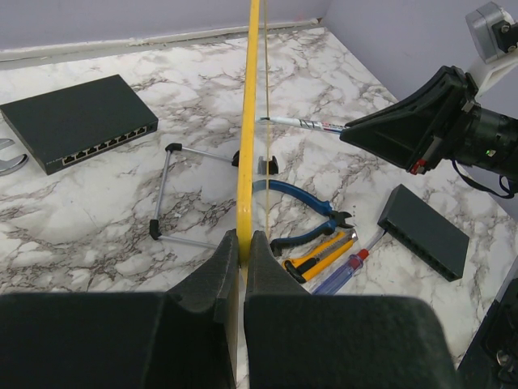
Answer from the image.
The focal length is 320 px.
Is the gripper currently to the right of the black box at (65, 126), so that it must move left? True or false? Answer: true
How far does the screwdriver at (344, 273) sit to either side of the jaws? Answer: Approximately 4.9 inches right.
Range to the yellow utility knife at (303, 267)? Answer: Approximately 16.6 inches.
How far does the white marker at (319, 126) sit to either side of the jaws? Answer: Maybe 2.9 inches right.
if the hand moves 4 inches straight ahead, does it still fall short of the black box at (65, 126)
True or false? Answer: true
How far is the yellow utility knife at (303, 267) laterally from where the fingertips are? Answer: Roughly 2.4 inches right for the yellow utility knife at (303, 267).
